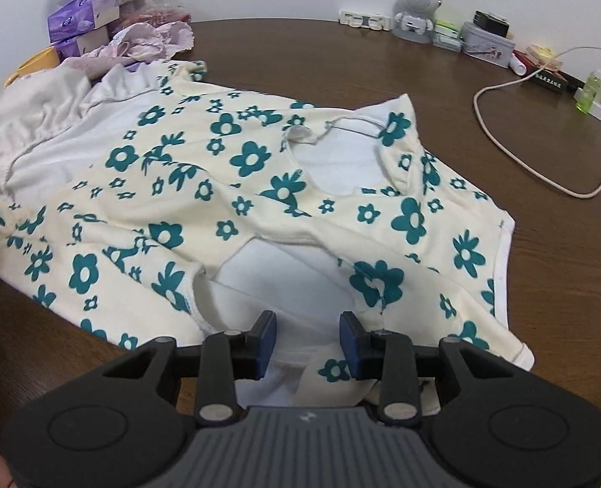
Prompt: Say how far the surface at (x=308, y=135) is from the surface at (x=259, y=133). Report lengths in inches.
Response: 1.6

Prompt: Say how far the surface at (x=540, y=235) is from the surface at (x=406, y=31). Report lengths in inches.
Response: 19.3

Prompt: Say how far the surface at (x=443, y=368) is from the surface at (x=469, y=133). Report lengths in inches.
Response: 12.1

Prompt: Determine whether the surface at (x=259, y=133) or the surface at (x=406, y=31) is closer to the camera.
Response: surface at (x=259, y=133)

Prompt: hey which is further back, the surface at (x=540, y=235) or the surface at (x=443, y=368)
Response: surface at (x=540, y=235)

